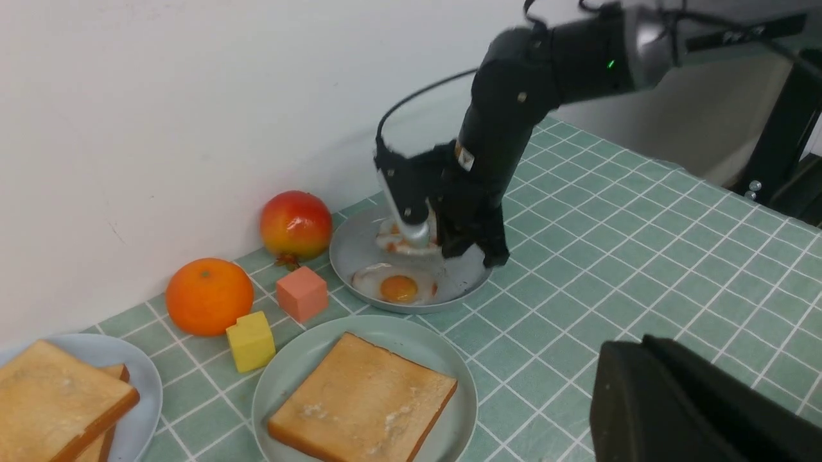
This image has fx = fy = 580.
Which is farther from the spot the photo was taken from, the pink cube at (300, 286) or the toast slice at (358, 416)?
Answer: the pink cube
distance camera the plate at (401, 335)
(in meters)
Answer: 0.583 m
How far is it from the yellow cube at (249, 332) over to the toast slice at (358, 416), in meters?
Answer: 0.129 m
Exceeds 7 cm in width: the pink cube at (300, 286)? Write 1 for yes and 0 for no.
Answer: 0
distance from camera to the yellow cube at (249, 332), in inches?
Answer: 20.6 in
